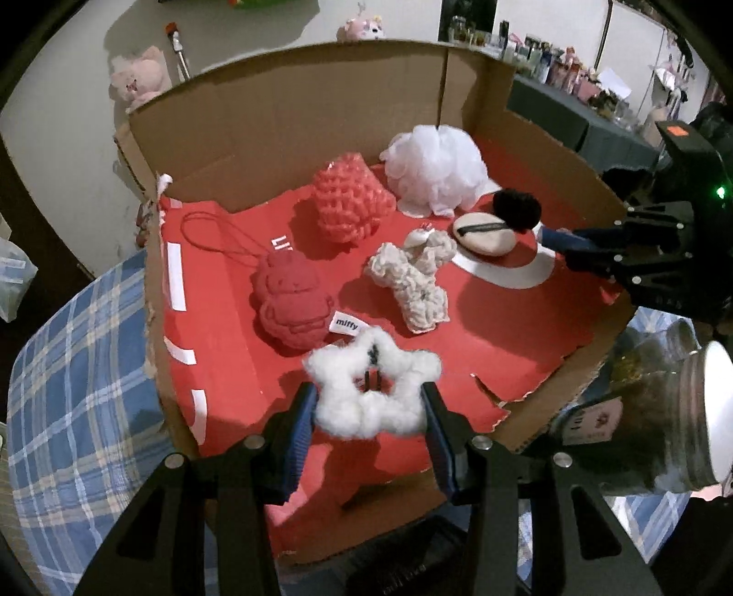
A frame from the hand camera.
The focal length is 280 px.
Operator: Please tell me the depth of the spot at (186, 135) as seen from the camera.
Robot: About 143 millimeters.
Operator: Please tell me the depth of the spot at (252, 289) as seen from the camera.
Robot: About 180 millimeters.
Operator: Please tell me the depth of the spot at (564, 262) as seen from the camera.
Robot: About 211 millimeters.
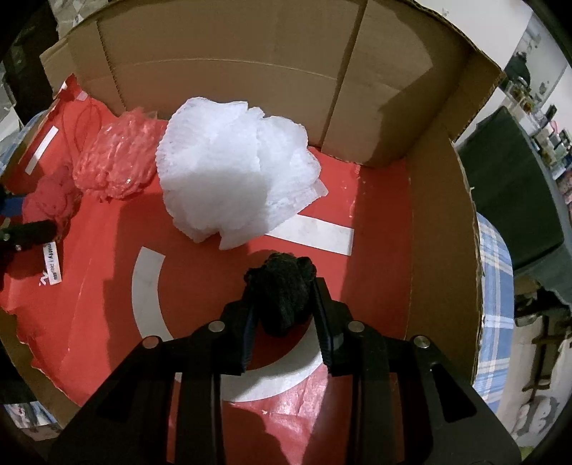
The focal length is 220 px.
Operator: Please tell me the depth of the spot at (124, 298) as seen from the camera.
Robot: About 109 millimeters.
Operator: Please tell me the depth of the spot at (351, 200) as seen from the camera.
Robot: About 160 millimeters.
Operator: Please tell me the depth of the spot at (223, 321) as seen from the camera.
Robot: About 80 millimeters.
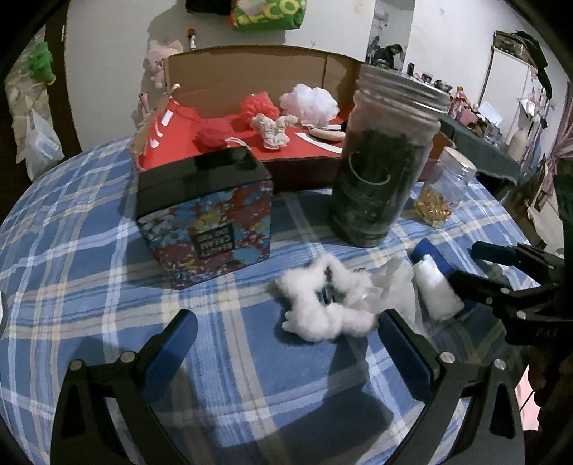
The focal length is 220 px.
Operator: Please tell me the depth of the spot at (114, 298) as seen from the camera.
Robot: About 112 millimeters.
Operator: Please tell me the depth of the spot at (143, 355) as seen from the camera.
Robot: About 63 millimeters.
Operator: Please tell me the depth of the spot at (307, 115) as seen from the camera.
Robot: About 292 millimeters.
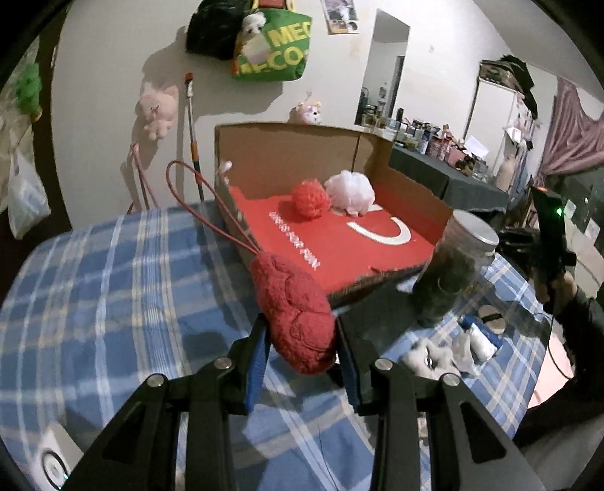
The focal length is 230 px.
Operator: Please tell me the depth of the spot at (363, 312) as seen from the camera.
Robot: About 154 millimeters.
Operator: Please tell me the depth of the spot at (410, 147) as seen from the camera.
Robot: About 1187 millimeters.
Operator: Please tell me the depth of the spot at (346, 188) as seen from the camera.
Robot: About 372 millimeters.
